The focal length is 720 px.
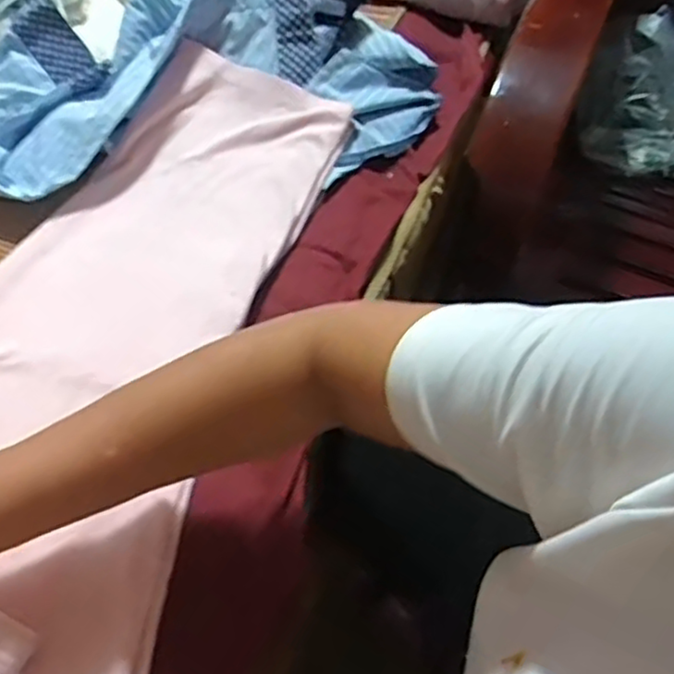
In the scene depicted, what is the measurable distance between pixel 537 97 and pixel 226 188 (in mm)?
286

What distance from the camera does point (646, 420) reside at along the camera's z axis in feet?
0.82

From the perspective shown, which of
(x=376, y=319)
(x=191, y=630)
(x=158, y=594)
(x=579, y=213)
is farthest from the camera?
(x=579, y=213)

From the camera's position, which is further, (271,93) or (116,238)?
(271,93)

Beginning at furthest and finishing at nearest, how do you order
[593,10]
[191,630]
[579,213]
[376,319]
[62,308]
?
[579,213]
[593,10]
[191,630]
[62,308]
[376,319]

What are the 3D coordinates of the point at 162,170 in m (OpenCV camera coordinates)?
(-0.163, -0.155, 0.679)

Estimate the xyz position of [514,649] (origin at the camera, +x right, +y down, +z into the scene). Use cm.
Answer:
(8.2, 14.4, 32.8)

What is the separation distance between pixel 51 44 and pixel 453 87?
1.340ft

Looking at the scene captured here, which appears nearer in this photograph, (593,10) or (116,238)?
(116,238)

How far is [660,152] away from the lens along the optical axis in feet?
3.06

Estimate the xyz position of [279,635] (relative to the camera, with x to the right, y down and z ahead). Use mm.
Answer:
(-54, 283, 675)

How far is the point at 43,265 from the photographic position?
608mm

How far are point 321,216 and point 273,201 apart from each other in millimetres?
45

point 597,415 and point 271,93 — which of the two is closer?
point 597,415

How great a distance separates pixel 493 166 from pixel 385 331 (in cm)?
27.1

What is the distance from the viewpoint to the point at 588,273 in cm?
82.1

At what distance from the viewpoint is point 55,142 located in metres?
0.65

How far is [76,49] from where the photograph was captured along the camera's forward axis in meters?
0.71

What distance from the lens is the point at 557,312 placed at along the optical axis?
32.0 centimetres

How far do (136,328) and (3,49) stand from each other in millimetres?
337

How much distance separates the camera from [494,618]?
0.35m

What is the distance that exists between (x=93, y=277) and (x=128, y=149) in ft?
0.47

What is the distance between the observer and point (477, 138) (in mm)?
607
